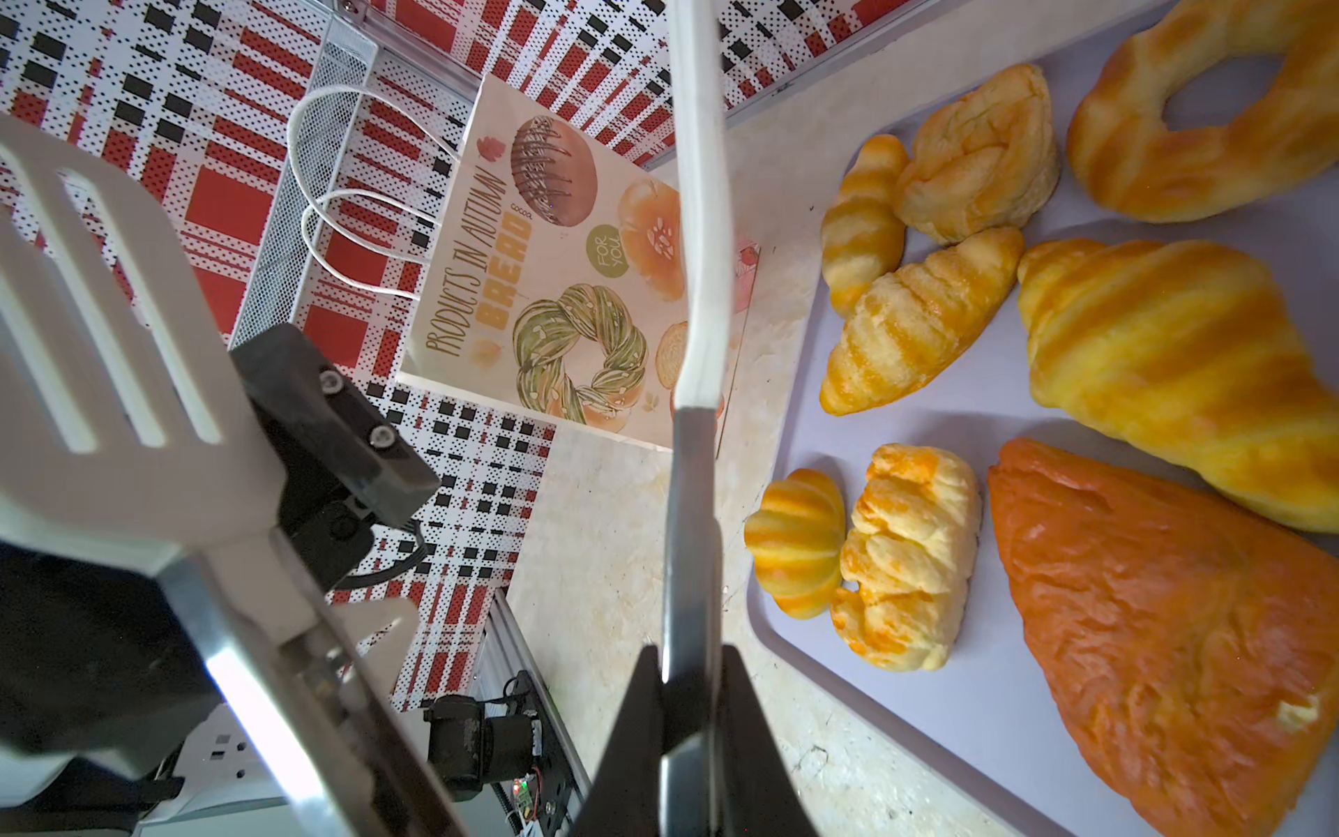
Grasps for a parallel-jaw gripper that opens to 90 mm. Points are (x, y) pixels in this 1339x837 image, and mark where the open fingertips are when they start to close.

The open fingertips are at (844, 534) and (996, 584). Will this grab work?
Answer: Yes

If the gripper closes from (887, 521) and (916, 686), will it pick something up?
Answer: No

